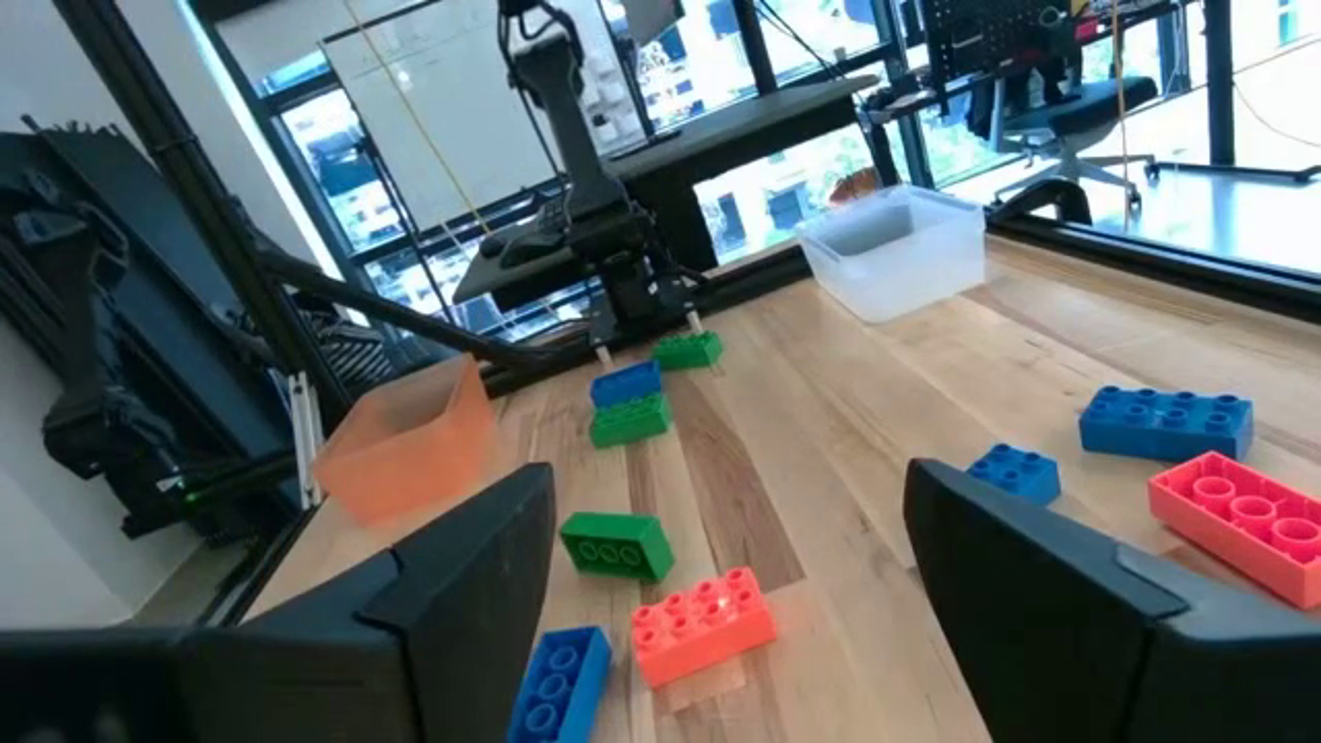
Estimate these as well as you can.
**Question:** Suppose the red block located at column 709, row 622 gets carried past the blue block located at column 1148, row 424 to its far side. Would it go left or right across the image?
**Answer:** right

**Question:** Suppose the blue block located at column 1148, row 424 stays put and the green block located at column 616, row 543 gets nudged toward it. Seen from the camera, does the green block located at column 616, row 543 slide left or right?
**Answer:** right

